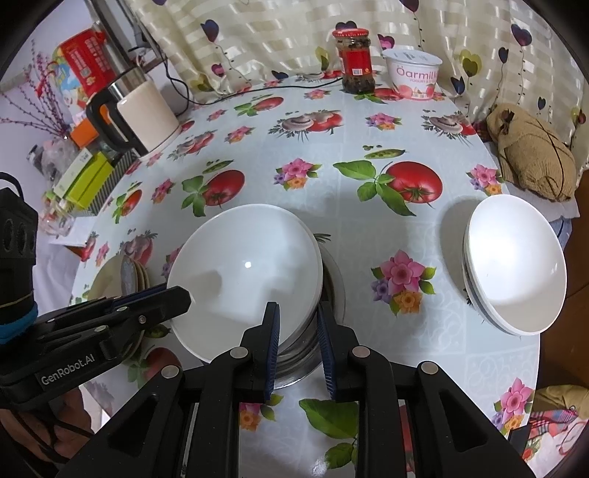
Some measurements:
<question>Which object has the greater depth, the surface at (x=278, y=443) or the surface at (x=342, y=334)?</question>
<answer>surface at (x=278, y=443)</answer>
<question>Which object has the greater depth, the surface at (x=140, y=161) or the surface at (x=454, y=232)?</question>
<answer>surface at (x=140, y=161)</answer>
<question>Which object has the greater depth, the surface at (x=165, y=255) or the surface at (x=439, y=240)?</question>
<answer>surface at (x=165, y=255)</answer>
<question>the depth at the surface at (x=131, y=411)? I need it in cm. Digits only.</question>
<answer>4.2</answer>
<question>Distance of the surface at (x=278, y=443) relative to the surface at (x=165, y=255)? I need it in cm. Digits only.</question>
<answer>25.6</answer>
<question>The surface at (x=342, y=334) to the surface at (x=454, y=232), how far? I need it in cm. Digits only.</question>
<answer>17.3</answer>
